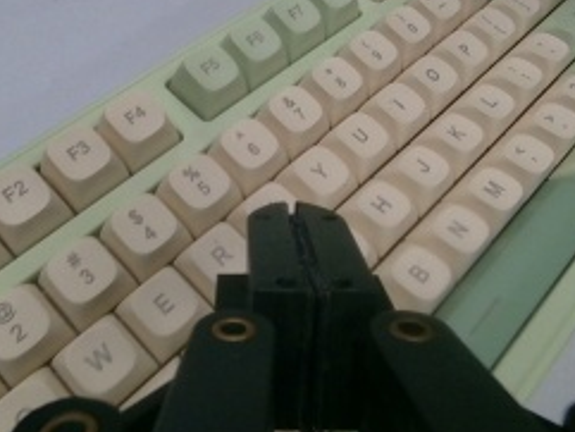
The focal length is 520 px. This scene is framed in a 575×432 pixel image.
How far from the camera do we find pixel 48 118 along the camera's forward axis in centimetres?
18.4

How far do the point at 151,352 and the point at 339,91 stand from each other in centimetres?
9.4

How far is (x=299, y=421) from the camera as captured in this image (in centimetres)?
7.7

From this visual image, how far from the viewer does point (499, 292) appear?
5.40 inches

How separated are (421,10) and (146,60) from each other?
0.346 feet

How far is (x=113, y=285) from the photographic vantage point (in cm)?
12.1

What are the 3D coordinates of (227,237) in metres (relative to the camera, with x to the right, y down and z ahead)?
(-0.016, 0.006, 0.133)

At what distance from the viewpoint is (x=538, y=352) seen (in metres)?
0.137

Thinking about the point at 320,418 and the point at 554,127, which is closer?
the point at 320,418

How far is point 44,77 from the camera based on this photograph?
0.194 m

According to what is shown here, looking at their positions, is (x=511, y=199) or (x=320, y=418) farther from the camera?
(x=511, y=199)

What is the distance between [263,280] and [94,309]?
0.060 metres

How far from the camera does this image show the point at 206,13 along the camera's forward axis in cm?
22.4

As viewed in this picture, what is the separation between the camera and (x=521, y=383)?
13.2 centimetres

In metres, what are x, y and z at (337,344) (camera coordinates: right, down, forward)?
(0.007, 0.018, 0.075)

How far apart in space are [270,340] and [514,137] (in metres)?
0.129

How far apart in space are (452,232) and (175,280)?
0.246ft

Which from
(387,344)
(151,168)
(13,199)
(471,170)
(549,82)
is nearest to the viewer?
(387,344)

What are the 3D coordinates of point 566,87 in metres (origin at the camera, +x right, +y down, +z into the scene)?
(0.092, -0.043, 0.180)

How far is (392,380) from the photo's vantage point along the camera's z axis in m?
0.062

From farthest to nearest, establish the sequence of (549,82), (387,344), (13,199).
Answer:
1. (549,82)
2. (13,199)
3. (387,344)

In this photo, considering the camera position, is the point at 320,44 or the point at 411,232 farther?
the point at 320,44

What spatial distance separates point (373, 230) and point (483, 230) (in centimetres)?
3.0
